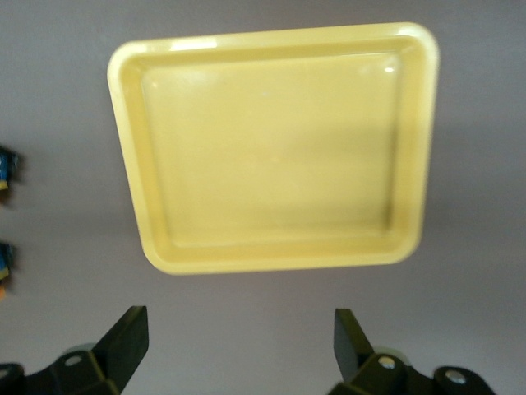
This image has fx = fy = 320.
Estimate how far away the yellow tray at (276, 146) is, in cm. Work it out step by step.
Real size ≈ 33.4 cm
Edges: (125, 161), (429, 140)
Size in the image = √((429 − 125)² + (161 − 140)²) = 305 px
Depth = focal length × real size / size in the image = 320 × 33.4 / 305 = 35.0 cm
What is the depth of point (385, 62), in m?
0.340
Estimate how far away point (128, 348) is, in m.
0.128
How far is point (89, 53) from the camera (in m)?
0.341
